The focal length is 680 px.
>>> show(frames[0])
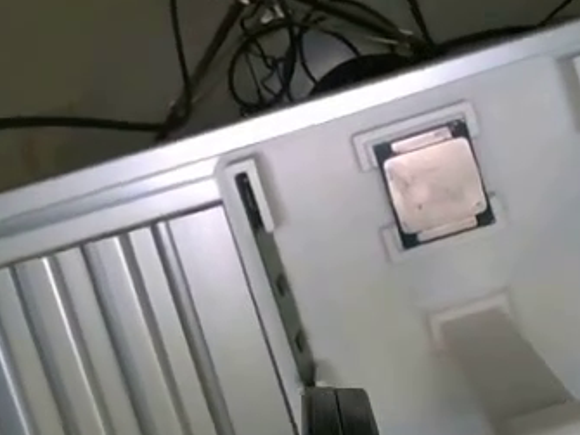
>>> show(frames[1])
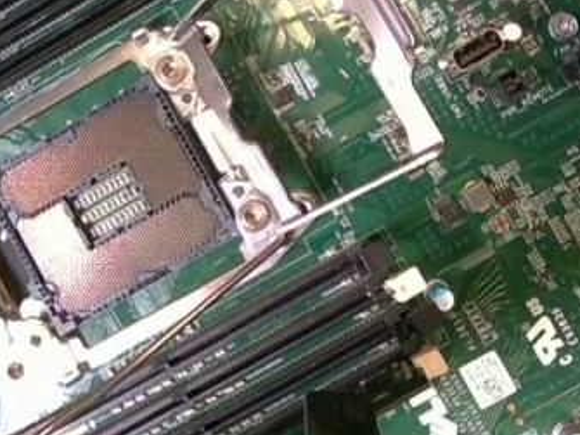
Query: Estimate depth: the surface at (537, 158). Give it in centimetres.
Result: The camera is 18.8 cm from the surface at (537, 158).
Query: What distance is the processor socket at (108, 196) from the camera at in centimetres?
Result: It's 19.4 cm away.
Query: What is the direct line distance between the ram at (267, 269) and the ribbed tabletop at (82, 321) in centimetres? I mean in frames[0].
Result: roughly 11.2 cm
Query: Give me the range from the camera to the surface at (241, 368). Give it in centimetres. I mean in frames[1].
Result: Looks like 19.4 cm.
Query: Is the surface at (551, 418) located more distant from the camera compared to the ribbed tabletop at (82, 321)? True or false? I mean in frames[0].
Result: False
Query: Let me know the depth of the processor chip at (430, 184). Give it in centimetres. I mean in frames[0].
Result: About 32.1 cm.
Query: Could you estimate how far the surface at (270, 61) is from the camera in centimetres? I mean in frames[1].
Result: 19.0 cm or so.
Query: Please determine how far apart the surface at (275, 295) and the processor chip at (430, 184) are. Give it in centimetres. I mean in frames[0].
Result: 8.9 cm or so.
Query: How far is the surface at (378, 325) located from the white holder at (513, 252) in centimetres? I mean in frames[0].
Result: Close to 7.5 cm.
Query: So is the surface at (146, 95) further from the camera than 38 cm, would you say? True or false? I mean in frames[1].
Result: False
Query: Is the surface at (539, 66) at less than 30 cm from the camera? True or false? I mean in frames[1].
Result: True
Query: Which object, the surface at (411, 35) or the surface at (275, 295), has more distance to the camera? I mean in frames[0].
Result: Looks like the surface at (411, 35).
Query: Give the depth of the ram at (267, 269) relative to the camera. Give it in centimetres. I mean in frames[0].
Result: Somewhere near 31.9 cm.
